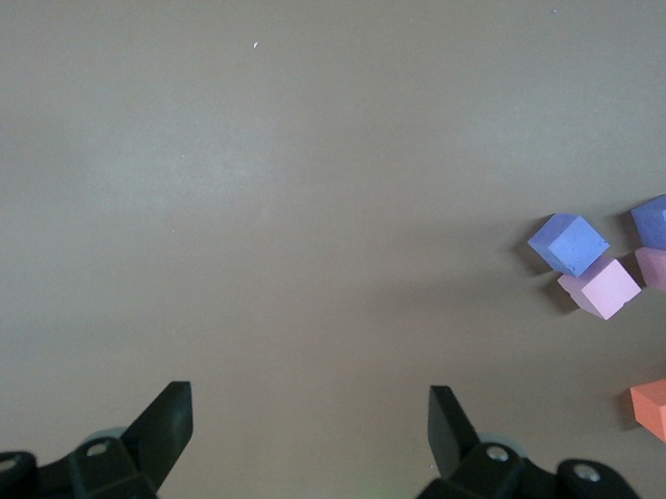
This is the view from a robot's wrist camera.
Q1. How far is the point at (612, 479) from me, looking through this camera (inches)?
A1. 3.7

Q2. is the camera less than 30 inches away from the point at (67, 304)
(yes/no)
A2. Yes.

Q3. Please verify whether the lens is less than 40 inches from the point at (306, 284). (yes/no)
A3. Yes.

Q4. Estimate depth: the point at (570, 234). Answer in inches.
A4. 20.9

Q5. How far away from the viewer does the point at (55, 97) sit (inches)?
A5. 21.6

